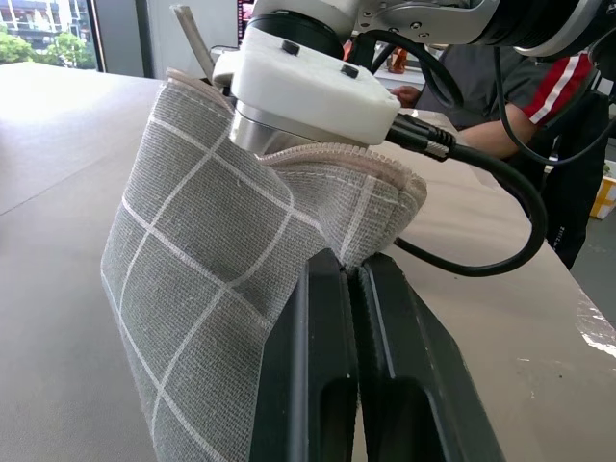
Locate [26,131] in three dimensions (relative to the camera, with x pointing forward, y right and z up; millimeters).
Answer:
(392, -292, 110)

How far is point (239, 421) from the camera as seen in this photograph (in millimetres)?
94

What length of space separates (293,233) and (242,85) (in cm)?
4.4

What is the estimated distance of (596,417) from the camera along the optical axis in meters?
0.161

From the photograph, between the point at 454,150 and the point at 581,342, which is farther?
the point at 581,342

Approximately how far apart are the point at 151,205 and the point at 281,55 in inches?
2.83

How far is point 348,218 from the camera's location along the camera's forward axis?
8.3 centimetres

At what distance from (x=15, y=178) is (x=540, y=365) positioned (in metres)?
0.378

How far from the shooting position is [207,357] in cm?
10.6

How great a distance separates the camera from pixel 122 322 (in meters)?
0.153

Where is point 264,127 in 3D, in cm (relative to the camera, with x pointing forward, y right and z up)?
(11.3, -1.3, 3.2)

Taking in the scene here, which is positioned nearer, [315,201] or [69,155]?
[315,201]

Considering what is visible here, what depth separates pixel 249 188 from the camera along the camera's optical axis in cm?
12.6

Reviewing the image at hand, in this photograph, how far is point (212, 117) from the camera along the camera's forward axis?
13.5 centimetres

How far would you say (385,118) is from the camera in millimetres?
105

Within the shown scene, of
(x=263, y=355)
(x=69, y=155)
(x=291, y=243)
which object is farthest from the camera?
(x=69, y=155)

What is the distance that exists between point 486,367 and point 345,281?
137 mm

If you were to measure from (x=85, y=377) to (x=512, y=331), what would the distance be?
203mm

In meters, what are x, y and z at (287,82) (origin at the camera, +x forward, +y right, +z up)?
(0.100, -0.005, 0.041)

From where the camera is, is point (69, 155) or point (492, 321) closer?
point (492, 321)

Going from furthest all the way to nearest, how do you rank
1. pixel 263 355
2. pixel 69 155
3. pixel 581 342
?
pixel 69 155 > pixel 581 342 > pixel 263 355

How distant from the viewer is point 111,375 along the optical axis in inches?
5.89

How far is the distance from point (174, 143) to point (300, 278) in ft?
0.283
